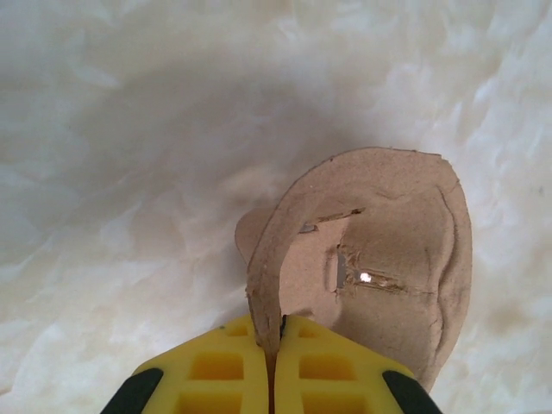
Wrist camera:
From the viewpoint of this photo, the surface at (519, 153) is 18.8 cm away.
Measured from the camera, the surface at (178, 178) is 14.9 cm away.
The surface at (230, 311) is at a depth of 15.9 cm.
distance from the surface at (206, 116) to the surface at (178, 178) is roughly 3.0 cm
From the lens, the surface at (380, 183) is about 9.0 cm away.
The range from the camera to the surface at (95, 100) is 13.8 cm.
